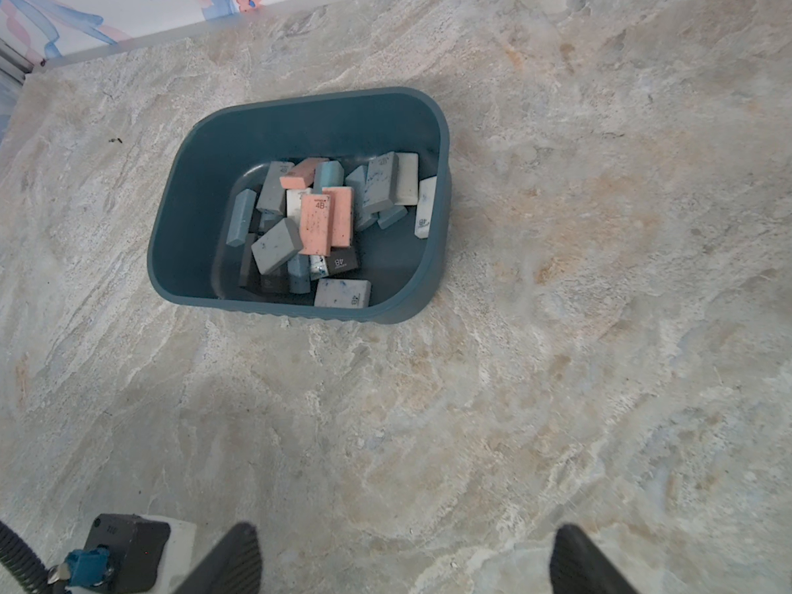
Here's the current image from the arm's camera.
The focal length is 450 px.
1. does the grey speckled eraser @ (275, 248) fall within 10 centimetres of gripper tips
no
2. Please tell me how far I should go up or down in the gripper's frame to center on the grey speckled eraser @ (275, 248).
down 3.6 centimetres
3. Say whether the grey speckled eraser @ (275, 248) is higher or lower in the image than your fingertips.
higher
